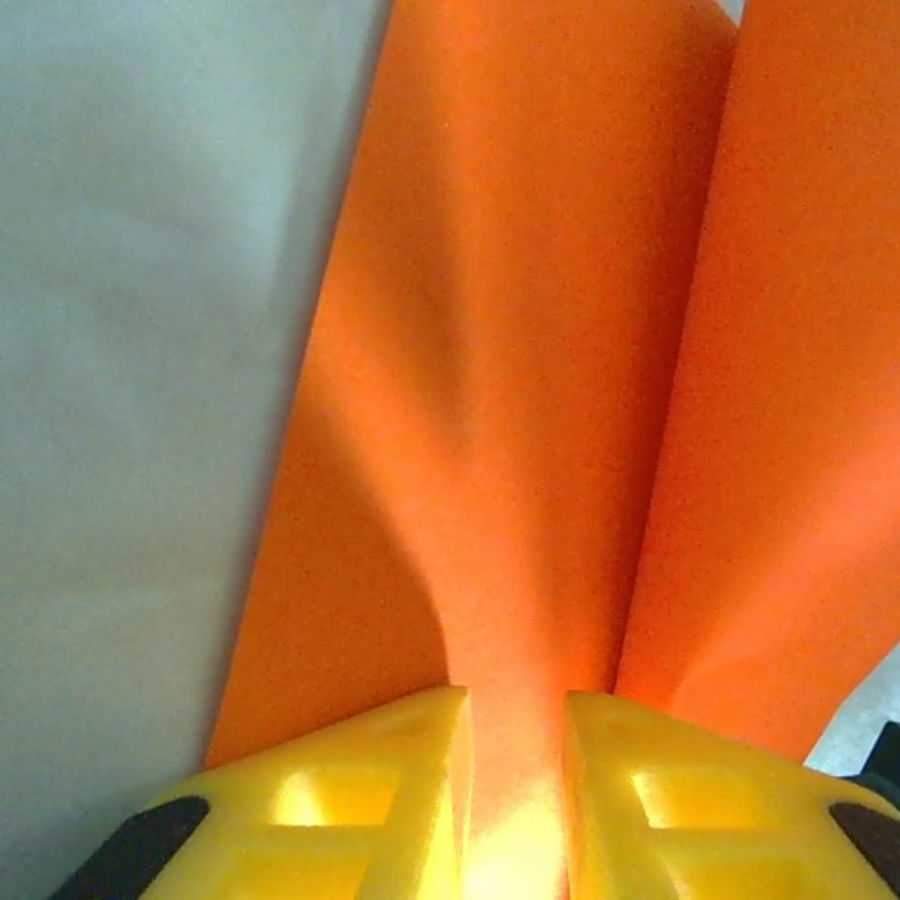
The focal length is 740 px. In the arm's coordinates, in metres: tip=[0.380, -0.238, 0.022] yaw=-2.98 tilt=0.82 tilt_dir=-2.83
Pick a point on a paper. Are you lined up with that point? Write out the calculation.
Paper: pixel (542, 375)
Where the gripper would land if it went straight down: (500, 714)
Gap right in the picture: about 0.006 m
Gap up in the picture: about 0.045 m
Picture right, in the arm's axes = (cos(yaw), sin(yaw)) = (cos(-2.98), sin(-2.98)) = (-0.987, -0.161)
Picture up, in the arm's axes = (-sin(yaw), cos(yaw)) = (0.161, -0.987)
Move = gap right * picture right + gap up * picture up = 0.006 * (-0.987, -0.161) + 0.045 * (0.161, -0.987) = (0.001, -0.045) m
New position = tip + move = (0.380, -0.238) + (0.001, -0.045) = (0.381, -0.283) m
Length of the move = sqrt(0.001^2 + (-0.045)^2) = 0.045 m
Lined up (within 0.02 m)? 0.045 >= 0.02, so no
